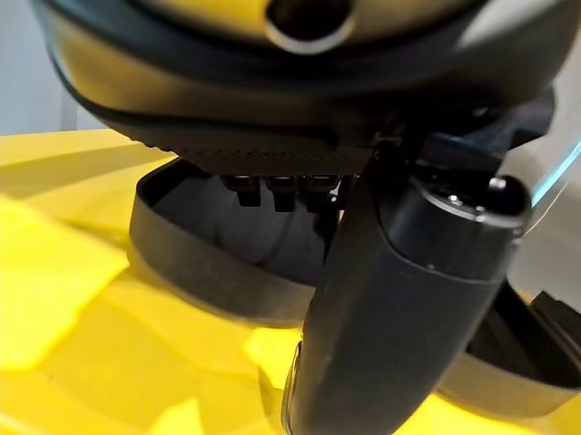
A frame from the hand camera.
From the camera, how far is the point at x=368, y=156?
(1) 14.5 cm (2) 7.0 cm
2
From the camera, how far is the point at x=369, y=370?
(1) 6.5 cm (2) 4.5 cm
1
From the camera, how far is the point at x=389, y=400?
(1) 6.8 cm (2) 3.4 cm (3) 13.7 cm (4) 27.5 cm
1
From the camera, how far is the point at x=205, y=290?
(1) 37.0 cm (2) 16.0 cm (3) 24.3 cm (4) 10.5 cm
2
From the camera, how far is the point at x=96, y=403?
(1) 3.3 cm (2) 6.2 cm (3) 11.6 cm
3
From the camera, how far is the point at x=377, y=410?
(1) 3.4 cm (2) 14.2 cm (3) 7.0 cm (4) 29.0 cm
3
